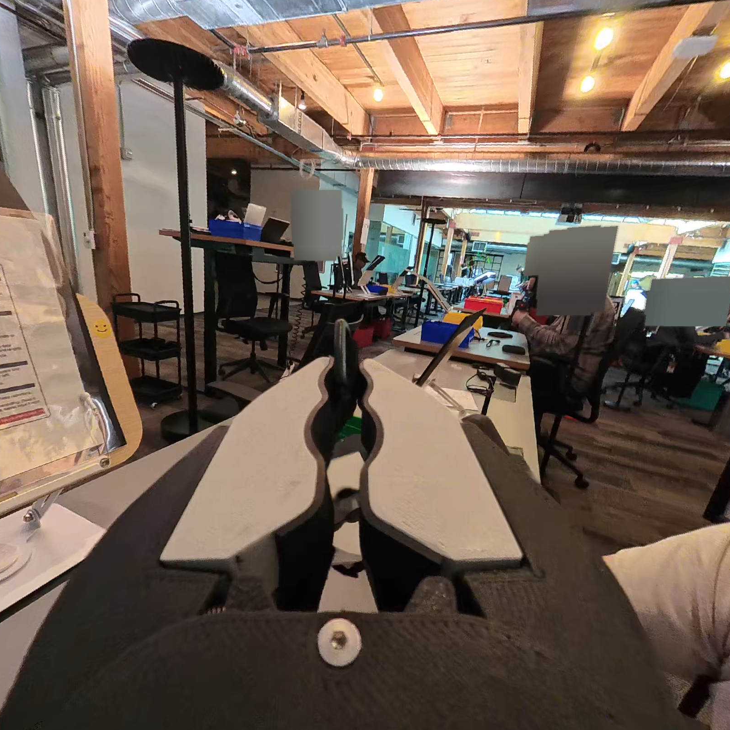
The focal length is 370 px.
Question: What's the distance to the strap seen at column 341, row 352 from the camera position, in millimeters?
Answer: Around 118 mm.

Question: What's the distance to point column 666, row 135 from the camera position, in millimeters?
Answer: Around 5008 mm.

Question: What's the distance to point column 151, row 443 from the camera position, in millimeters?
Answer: Around 2076 mm.

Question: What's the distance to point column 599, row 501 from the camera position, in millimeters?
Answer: Around 2104 mm.

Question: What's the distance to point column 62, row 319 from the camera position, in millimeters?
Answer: Around 444 mm.

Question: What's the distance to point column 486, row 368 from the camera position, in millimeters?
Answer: Around 1924 mm.

